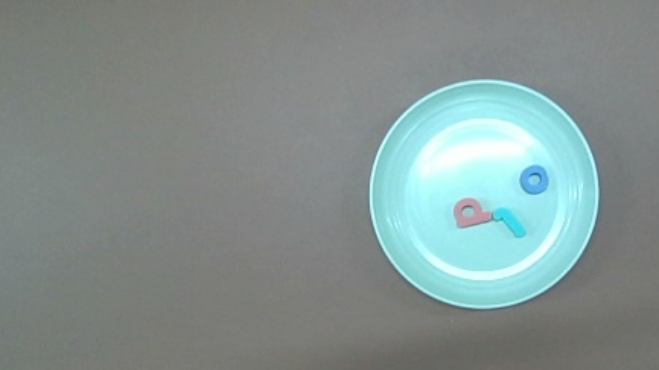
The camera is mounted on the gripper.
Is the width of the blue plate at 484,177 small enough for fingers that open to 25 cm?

Yes.

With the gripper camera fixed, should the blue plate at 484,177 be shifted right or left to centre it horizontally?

Left.

